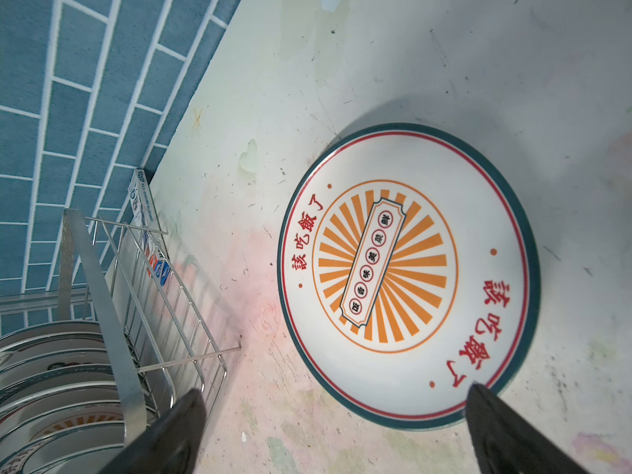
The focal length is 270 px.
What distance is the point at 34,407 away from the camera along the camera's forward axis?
1.076ft

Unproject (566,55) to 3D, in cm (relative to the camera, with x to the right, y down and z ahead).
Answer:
(12.1, -8.2, 12.4)

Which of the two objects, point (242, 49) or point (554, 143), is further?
point (242, 49)

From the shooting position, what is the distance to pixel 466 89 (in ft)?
0.502

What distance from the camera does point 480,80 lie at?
0.148 m

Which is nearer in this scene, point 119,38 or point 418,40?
point 418,40

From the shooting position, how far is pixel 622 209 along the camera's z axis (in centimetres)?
10.9

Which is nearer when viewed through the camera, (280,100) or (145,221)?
(280,100)

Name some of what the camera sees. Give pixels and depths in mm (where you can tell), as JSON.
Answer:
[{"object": "dish rack", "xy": [132, 287]}, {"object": "sunburst plate", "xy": [407, 271], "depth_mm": 167}]

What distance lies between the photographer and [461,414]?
135 mm

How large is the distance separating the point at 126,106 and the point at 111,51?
7.3cm

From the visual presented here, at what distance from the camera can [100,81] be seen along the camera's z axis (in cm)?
36.4

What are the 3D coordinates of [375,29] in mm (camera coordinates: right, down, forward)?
(44, -140, 196)

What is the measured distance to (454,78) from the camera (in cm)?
15.8

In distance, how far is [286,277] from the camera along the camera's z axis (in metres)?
0.230

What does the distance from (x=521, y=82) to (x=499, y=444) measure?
0.513 feet

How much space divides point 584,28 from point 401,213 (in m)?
0.115

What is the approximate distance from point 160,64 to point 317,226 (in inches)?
12.95
